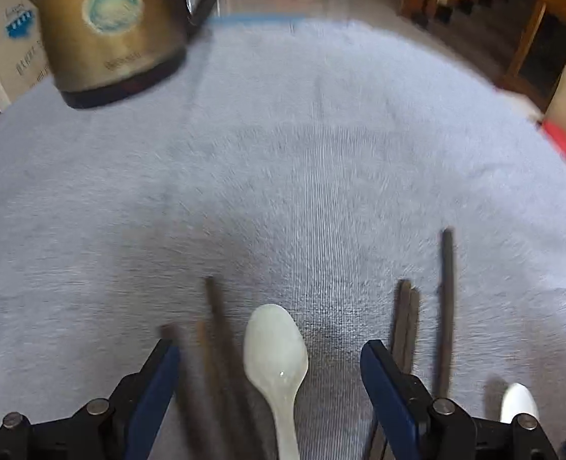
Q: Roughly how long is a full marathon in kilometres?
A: About 42 kilometres
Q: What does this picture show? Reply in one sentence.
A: It shows a table covered with a grey-blue cloth, with white spoons, thin brown sticks and a metallic container on it, seen from above a gripper's dark fingers.
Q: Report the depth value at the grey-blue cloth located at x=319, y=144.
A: Maybe 0.209 m.
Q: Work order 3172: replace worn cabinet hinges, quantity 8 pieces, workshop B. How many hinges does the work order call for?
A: The work order calls for 8 hinges.
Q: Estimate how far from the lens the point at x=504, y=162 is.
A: I'd estimate 0.225 m.
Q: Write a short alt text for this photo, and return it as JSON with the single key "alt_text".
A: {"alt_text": "A gripper over a cloth-covered table with white spoons and dark brown sticks"}
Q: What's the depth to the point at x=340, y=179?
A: Roughly 0.192 m from the viewpoint.
